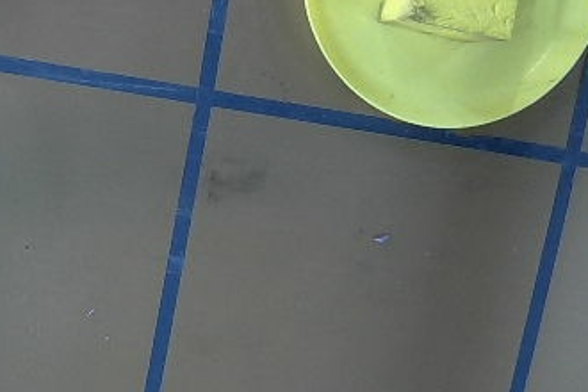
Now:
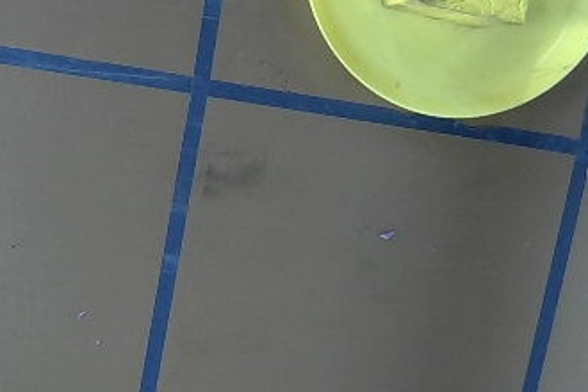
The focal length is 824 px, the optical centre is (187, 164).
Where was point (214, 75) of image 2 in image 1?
[218, 86]
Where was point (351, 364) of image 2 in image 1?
[347, 361]
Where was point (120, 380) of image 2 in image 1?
[127, 375]
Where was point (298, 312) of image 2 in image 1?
[296, 312]
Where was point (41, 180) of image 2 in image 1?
[54, 185]
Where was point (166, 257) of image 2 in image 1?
[171, 258]
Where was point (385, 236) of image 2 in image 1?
[380, 239]
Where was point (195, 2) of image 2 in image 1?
[200, 18]
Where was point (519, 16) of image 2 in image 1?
[505, 33]
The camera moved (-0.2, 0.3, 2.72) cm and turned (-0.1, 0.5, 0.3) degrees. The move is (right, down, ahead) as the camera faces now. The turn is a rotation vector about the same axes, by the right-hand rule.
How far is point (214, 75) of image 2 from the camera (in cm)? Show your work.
Same point in image 1: (218, 86)
Lens distortion: small
With the camera's turn undone = (218, 86) rotated by (0.1, -0.5, -0.3) degrees = (210, 84)
Disparity in y = 84 − 75 = 9 px, too small to triangulate
Estimated depth ≈ 48.0 cm
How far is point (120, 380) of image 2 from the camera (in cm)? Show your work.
Same point in image 1: (127, 375)
Lens distortion: small
With the camera's turn undone = (127, 375) rotated by (0.1, -0.5, -0.3) degrees = (121, 374)
Disparity in y = 374 − 380 = -6 px, too small to triangulate
Estimated depth ≈ 50.2 cm
